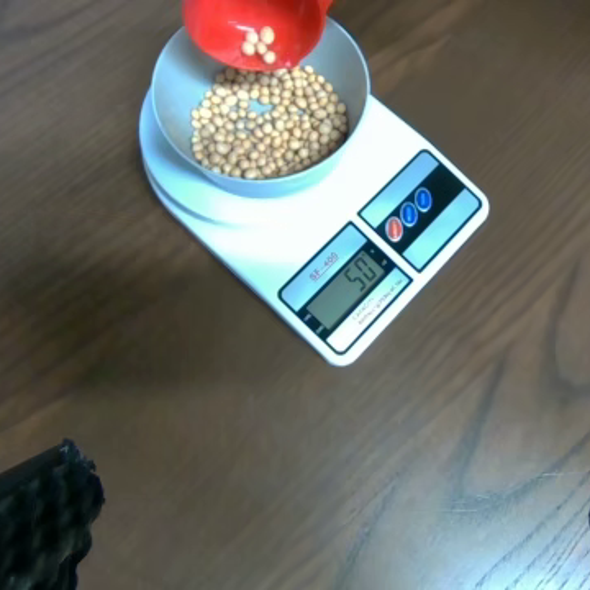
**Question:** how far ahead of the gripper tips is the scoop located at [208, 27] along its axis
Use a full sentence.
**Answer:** To be level with the scoop located at [208, 27], the gripper must still advance 21.4 cm.

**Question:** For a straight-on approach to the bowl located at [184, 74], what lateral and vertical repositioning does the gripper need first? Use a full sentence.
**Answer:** Aiming the tool tip at the bowl located at [184, 74] without moving forward requires 9.8 cm to the left and 5.1 cm up.

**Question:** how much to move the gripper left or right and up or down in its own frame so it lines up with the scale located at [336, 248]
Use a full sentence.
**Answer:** Aligning the claw with the scale located at [336, 248] in the gripper's own frame takes 0.8 cm to the left and 5.0 cm down.

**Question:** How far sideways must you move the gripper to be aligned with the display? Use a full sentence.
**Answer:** The lateral offset of the display from the gripper fingertips is 0.9 cm to the right.

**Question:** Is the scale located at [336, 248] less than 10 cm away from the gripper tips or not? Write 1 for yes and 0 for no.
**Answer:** 0

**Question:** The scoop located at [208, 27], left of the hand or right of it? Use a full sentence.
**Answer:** The side of the gripper that the scoop located at [208, 27] is on is the left.

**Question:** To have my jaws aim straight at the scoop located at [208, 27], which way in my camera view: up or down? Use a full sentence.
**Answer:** As shown by the wrist cam, the gripper reaches the scoop located at [208, 27] in aim by moving up.

